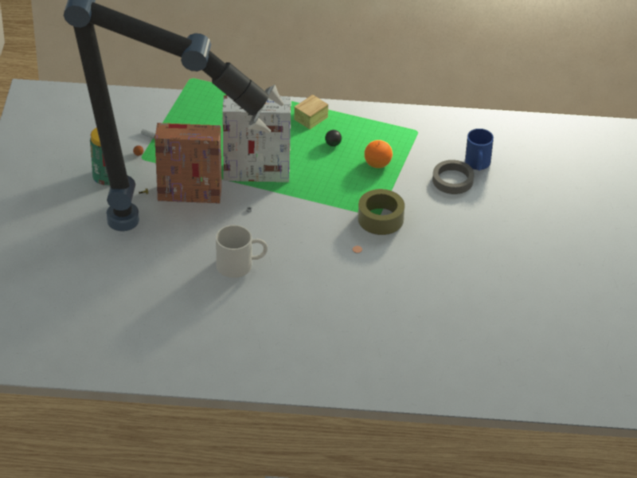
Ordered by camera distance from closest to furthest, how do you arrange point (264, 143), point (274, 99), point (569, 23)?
point (274, 99) < point (264, 143) < point (569, 23)

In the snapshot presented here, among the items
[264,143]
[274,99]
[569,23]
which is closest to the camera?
[274,99]

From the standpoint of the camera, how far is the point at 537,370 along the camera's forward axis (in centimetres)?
428.5

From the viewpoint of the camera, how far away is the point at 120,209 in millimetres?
4532

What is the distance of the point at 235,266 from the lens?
4.449 metres

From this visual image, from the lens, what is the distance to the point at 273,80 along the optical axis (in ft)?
17.544

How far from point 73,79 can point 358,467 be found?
1.384m

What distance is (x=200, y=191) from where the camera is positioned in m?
4.632

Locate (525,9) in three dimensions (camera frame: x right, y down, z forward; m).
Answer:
(0.549, -0.608, 5.118)

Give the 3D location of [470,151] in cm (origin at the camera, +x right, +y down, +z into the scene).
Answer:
(37.2, -21.4, 474.1)

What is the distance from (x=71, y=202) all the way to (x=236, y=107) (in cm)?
46.5

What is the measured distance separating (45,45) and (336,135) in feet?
3.263

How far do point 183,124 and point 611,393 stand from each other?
118.2 cm

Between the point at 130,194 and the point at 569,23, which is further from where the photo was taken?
the point at 569,23

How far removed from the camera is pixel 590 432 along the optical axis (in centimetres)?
418.3

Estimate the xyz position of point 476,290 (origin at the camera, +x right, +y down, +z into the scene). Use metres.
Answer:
(0.365, 0.119, 4.463)

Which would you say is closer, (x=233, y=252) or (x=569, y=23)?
(x=233, y=252)

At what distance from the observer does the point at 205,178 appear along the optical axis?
15.096ft

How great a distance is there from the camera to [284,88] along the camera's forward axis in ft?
17.591

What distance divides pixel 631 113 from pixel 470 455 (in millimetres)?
1091

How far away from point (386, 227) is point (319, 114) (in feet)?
1.432

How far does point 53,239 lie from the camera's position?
455.3cm
